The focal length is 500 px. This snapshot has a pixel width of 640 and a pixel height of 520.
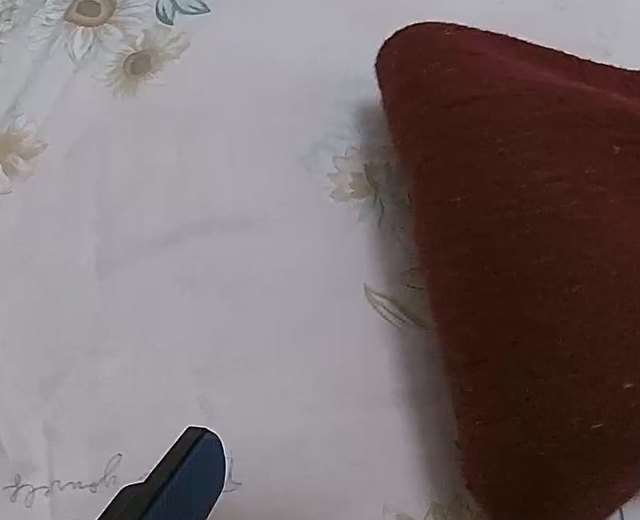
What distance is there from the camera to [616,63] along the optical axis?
301mm

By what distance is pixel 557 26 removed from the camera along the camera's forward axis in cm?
32.0

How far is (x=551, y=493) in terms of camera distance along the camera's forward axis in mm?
146

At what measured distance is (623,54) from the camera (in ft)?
1.006

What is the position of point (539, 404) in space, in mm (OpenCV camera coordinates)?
(73, 49, 153)

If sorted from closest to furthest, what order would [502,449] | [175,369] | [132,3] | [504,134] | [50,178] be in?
[502,449] < [504,134] < [175,369] < [50,178] < [132,3]

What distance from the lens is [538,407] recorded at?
0.500 ft

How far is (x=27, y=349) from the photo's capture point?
0.229 meters

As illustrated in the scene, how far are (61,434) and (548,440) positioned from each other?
217 millimetres

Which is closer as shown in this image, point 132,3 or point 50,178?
point 50,178

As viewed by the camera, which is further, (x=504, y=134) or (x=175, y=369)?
(x=175, y=369)

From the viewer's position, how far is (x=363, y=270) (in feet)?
0.776

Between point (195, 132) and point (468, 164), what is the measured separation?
6.47 inches

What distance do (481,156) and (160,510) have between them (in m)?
0.163

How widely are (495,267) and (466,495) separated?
100 millimetres

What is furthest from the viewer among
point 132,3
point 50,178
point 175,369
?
point 132,3

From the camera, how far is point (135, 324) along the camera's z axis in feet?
0.761

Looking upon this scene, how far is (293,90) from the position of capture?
11.35 inches

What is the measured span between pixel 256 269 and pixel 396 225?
0.072 m

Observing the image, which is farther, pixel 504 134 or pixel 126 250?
pixel 126 250

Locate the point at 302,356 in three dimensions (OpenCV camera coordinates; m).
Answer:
(-0.009, 0.043, 0.221)

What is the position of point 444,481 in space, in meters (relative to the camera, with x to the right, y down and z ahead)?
(0.050, 0.094, 0.193)

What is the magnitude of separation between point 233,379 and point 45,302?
11.5cm
